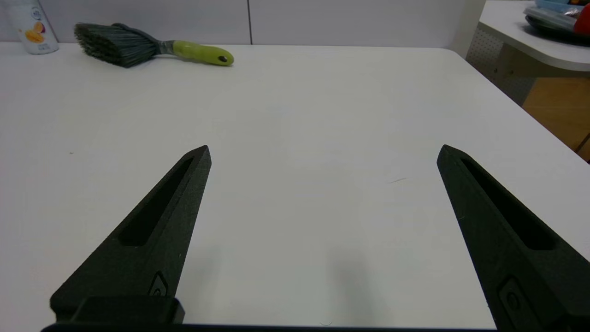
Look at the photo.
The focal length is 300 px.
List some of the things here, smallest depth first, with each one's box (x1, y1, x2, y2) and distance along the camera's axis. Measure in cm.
1. green handled brush: [74, 23, 234, 68], 48.8 cm
2. white plastic bottle: [0, 0, 59, 54], 53.0 cm
3. black plate: [525, 16, 590, 46], 63.5 cm

